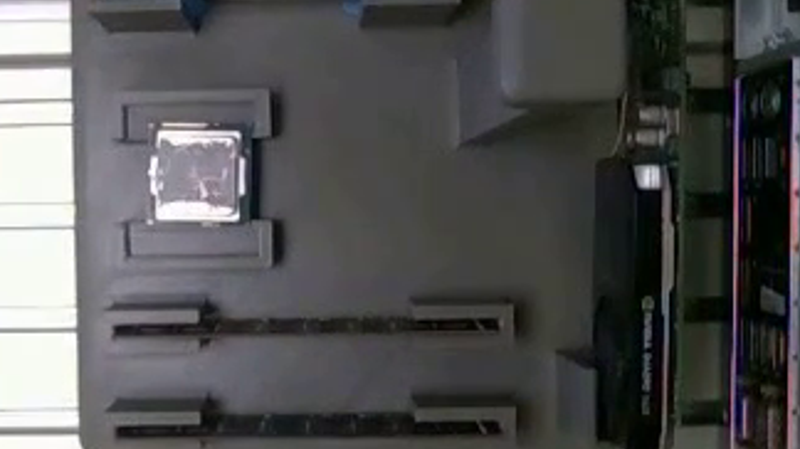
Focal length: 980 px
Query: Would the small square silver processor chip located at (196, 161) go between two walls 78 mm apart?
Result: yes
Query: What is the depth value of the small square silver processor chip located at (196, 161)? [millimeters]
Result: roughly 349 mm
